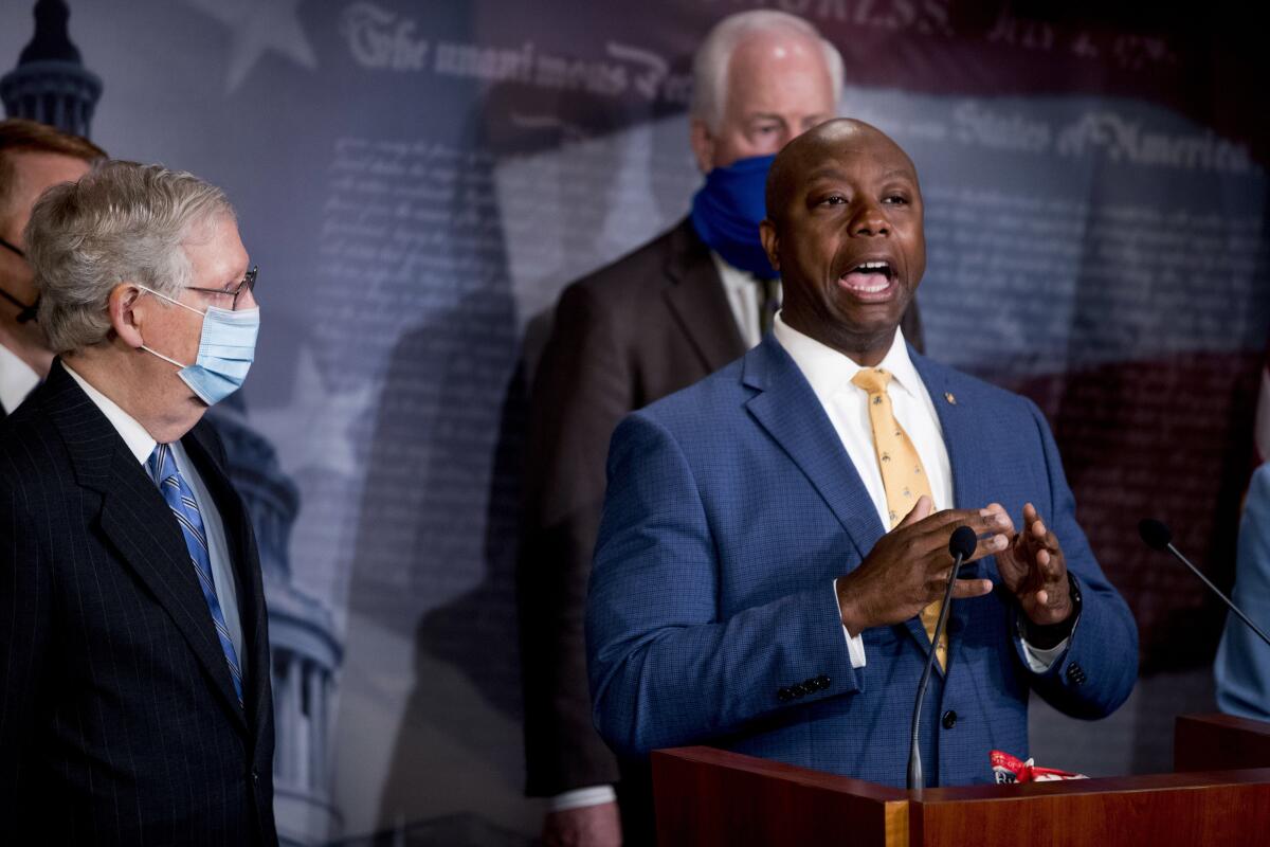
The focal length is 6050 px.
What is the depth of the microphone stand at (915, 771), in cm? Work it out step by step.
Opposite edges: (967, 526), (908, 790)
Actual size ≈ 24.9 cm
Size in pixels = √((967 − 908)² + (790 − 526)²) = 271 px
Depth = focal length × actual size / size in pixels = 6050 × 24.9 / 271 = 555.9 cm
